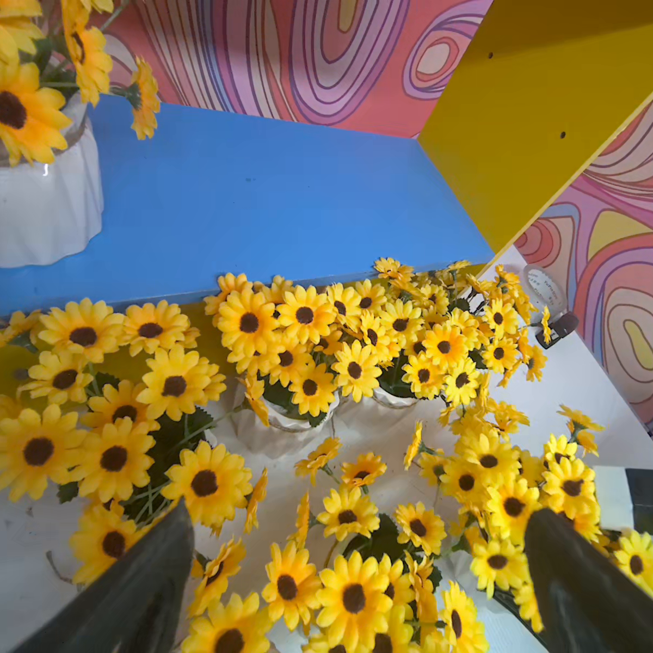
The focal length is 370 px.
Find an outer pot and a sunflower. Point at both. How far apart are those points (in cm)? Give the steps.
Outer pot: pixel (41, 225), depth: about 19.6 cm
Sunflower: pixel (211, 477), depth: about 19.0 cm
Difference across the image: about 15.6 cm
Depth difference = 19.6 - 19.0 = 0.6 cm
Total distance = sqrt(difference across the image^2 + depth difference^2) = sqrt(15.6^2 + 0.6^2) = 15.6 cm
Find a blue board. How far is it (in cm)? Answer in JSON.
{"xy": [320, 198], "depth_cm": 35.5}
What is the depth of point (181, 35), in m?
0.46
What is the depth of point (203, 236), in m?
0.27
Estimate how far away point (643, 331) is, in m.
0.67
